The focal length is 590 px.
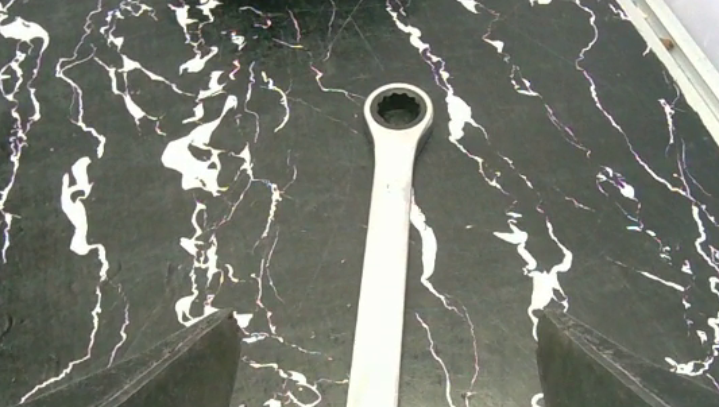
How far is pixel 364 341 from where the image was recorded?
8.43 inches

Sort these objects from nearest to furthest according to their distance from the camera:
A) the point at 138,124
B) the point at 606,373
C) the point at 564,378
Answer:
the point at 606,373 < the point at 564,378 < the point at 138,124

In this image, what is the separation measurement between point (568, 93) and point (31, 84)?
270mm

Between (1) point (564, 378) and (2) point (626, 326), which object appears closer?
(1) point (564, 378)

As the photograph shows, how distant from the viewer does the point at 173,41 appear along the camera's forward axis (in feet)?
1.06

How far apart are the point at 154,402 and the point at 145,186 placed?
0.19m

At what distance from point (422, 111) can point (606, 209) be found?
0.09 m

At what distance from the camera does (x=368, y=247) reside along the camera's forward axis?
0.24 meters

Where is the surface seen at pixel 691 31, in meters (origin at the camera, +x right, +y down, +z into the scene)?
(0.198, -0.102, 0.344)

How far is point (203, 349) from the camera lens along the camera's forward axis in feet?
0.39

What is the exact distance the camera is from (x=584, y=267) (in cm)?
23.3

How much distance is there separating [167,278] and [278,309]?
49 millimetres

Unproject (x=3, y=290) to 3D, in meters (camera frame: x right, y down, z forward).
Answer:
(-0.145, 0.036, 0.244)

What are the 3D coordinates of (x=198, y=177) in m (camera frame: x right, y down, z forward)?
(-0.072, -0.011, 0.270)

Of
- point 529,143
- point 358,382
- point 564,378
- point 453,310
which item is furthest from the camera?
point 529,143

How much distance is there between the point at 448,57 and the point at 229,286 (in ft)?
0.53

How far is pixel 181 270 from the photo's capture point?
9.61 inches

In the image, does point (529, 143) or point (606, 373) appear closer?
point (606, 373)

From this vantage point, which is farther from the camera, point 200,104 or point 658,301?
point 200,104

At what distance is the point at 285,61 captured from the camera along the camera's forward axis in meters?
0.31

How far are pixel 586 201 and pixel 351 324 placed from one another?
0.379 feet

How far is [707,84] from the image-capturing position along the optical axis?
316mm

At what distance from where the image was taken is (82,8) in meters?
0.34
